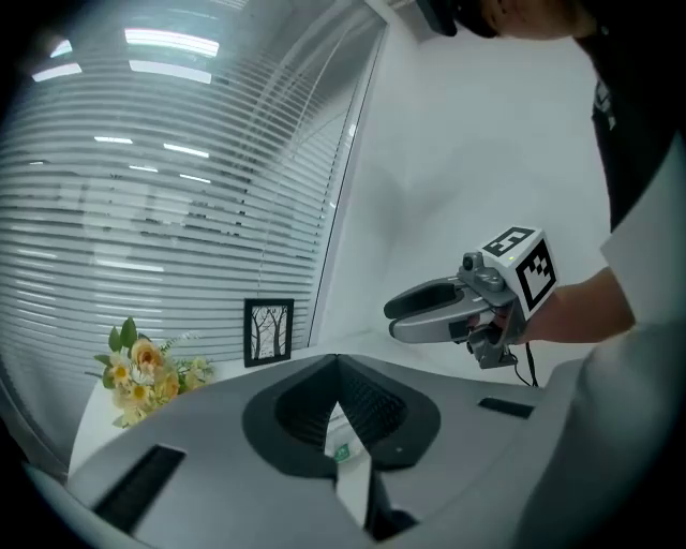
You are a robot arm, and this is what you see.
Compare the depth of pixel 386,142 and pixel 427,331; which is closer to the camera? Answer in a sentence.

When pixel 386,142 and pixel 427,331 are compared by distance to the camera, the closer is pixel 427,331.

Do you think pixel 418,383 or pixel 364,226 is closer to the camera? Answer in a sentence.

Out of pixel 418,383 and pixel 364,226, closest to the camera is pixel 418,383.

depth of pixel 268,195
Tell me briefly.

The distance from the camera to pixel 268,195 is 0.338 metres.

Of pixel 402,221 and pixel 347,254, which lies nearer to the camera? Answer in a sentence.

Of the two, pixel 402,221 and pixel 347,254, the one nearest the camera is pixel 347,254.

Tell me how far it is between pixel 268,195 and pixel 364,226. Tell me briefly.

The straight-line distance between pixel 268,195 and pixel 364,226 is 0.322 metres.

